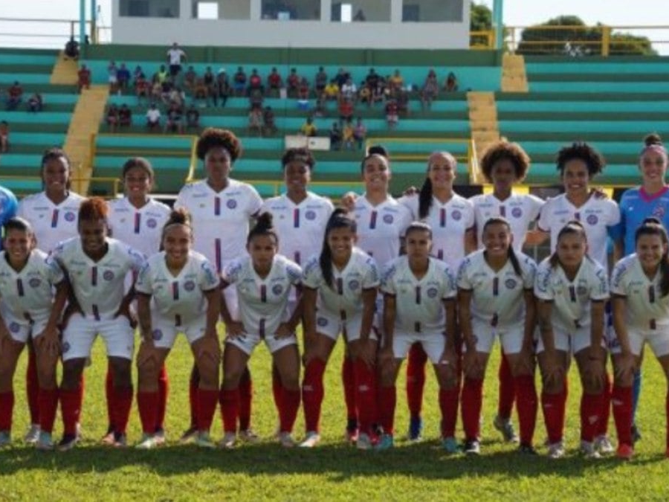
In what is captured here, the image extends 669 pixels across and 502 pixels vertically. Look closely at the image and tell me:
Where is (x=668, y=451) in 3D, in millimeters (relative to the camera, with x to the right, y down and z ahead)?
(1981, 1186, 7076)

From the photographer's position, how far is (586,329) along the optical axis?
7253 mm

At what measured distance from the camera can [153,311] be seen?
7.40m

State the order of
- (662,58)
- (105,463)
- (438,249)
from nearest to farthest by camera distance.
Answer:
(105,463) < (438,249) < (662,58)

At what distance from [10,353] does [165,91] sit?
2676cm

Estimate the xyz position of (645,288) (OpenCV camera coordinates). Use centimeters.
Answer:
(186, 23, 713)

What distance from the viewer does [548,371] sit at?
7.14m

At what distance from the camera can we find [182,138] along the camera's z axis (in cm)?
3159

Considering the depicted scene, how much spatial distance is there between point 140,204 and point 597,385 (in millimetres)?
3176

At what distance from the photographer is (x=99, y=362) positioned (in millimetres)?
11540

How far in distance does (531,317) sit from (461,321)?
422 mm

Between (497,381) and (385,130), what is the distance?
2231 centimetres

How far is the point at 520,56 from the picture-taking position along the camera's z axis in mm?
36771

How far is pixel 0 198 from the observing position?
771 cm

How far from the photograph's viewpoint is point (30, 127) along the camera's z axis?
32337 mm

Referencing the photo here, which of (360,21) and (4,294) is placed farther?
(360,21)

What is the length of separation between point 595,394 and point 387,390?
125 cm

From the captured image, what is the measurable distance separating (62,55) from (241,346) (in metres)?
30.8

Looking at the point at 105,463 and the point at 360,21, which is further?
the point at 360,21

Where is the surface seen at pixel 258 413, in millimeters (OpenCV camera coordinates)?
(-556, 1189, 8611)

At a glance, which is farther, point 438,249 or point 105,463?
point 438,249

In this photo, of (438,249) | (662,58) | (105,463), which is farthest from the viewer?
(662,58)

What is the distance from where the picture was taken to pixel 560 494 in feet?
19.7
